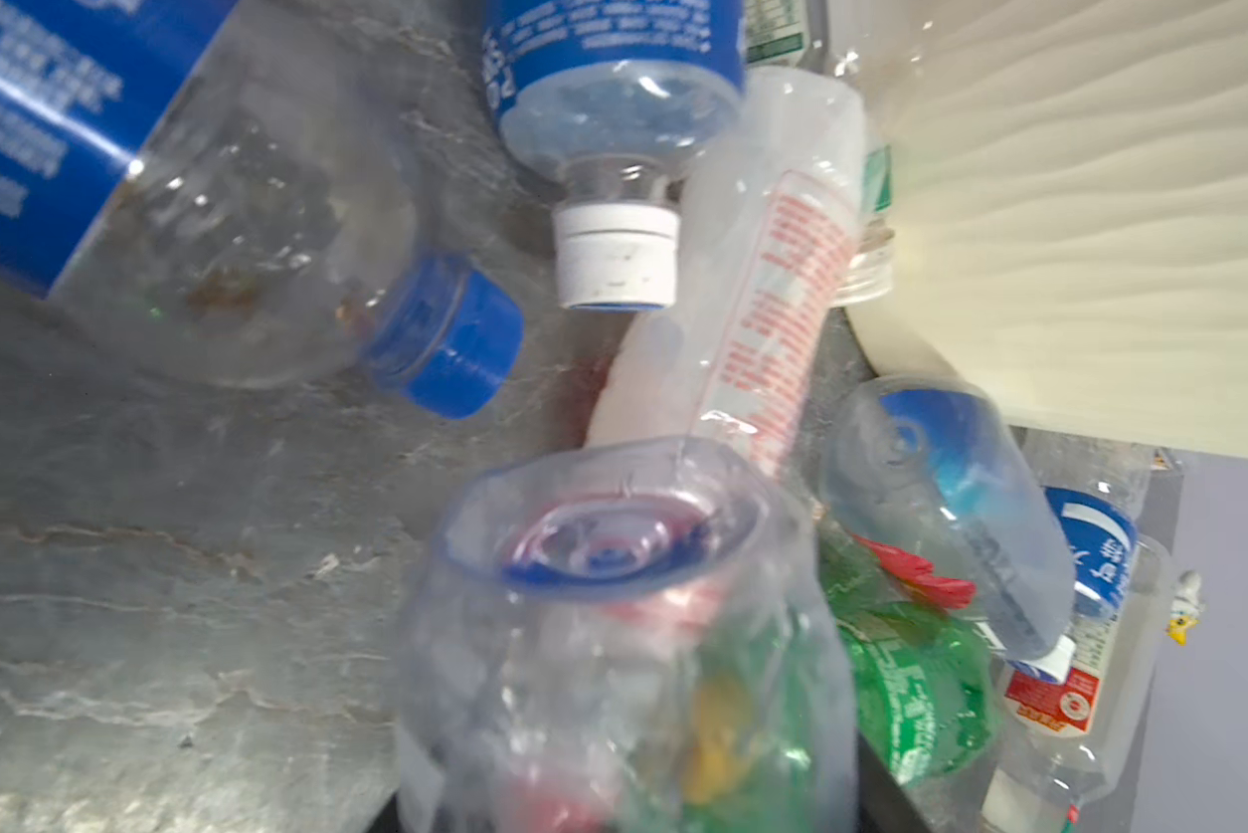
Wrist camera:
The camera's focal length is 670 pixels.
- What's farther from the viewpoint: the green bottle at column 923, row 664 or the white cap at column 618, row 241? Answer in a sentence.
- Of the green bottle at column 923, row 664 and the white cap at column 618, row 241, the one with the larger depth is the green bottle.
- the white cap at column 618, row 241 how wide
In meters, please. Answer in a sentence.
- The estimated width of the white cap at column 618, row 241 is 0.029 meters.
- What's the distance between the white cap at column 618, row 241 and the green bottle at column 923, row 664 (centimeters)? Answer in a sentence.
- The real-world distance between the white cap at column 618, row 241 and the green bottle at column 923, row 664 is approximately 17.7 centimeters.
